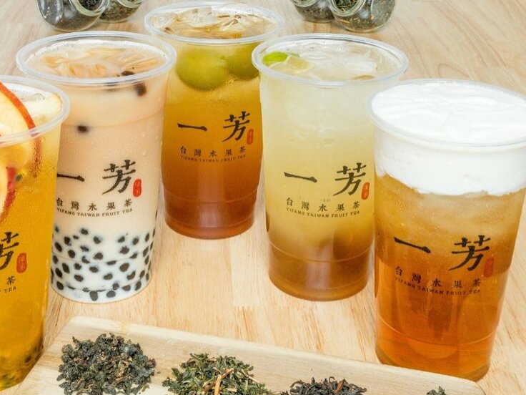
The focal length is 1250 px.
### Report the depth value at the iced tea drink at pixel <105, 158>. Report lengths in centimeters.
72.8

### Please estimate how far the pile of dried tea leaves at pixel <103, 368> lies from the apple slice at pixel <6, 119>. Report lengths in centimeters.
14.7

